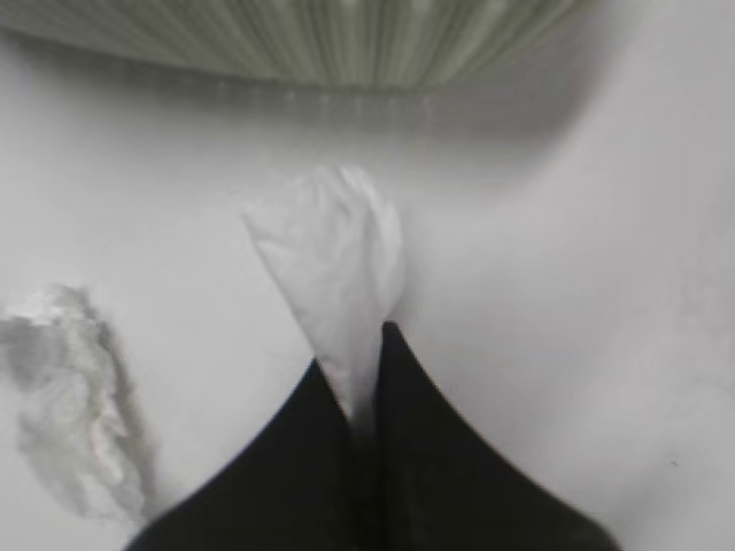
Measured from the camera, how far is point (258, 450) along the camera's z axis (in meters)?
0.075

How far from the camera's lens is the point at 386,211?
153 mm

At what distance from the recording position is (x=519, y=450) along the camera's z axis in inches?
6.54

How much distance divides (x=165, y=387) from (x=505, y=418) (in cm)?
10.2

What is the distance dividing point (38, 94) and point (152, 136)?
0.117ft

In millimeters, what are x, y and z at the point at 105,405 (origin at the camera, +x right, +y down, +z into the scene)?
(-76, 43, 163)

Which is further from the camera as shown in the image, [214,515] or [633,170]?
[633,170]

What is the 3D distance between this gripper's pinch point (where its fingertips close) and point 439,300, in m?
0.050

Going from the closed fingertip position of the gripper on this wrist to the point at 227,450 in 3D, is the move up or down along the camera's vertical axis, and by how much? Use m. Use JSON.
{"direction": "down", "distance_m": 0.034}

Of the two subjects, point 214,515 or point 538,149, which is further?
point 538,149

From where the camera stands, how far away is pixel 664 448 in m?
0.164

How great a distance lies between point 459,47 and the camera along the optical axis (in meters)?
0.109

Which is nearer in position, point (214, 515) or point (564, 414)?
point (214, 515)

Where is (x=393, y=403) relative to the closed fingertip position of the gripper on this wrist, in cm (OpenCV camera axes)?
(0.5, -0.3, -3.4)

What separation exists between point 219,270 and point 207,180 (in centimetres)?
2.7

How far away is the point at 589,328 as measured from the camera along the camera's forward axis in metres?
0.163

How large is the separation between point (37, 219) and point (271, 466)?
0.445 feet

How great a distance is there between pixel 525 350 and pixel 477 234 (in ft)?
0.120

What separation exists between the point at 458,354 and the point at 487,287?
0.021 meters

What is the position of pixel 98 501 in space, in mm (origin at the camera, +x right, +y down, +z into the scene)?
(-77, 69, 160)

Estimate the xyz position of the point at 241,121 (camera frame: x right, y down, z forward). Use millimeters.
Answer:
(-37, -39, 164)

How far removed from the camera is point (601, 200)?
0.525 feet

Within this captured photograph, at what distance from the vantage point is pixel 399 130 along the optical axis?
0.161 m

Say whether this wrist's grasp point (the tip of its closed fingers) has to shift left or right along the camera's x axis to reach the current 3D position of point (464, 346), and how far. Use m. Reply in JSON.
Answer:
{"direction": "right", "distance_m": 0.029}

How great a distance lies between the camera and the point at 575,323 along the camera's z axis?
163 mm
